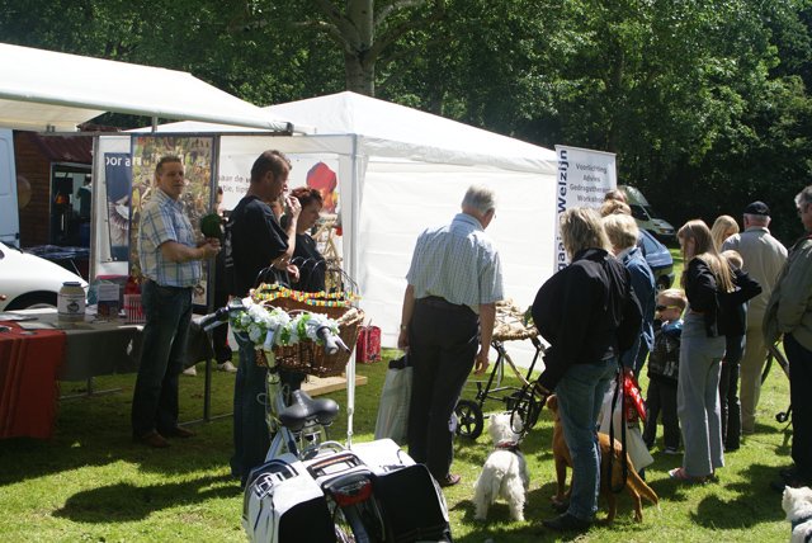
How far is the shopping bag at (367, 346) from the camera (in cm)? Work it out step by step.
Edge pixels: (369, 324), (369, 363)
Physical size: about 40.8 cm
Size in the image = 363 - 324 = 39 px
Focal length: about 900 px
Distance from the camera = focal length * physical size / size in the image = 900 * 40.8 / 39 = 941.5 cm
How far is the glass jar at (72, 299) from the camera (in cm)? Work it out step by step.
Edge pixels: (71, 281), (71, 321)
Physical size: about 27.3 cm
Size in the image = 321 - 281 = 40 px
Distance from the camera = focal length * physical size / size in the image = 900 * 27.3 / 40 = 614.2 cm
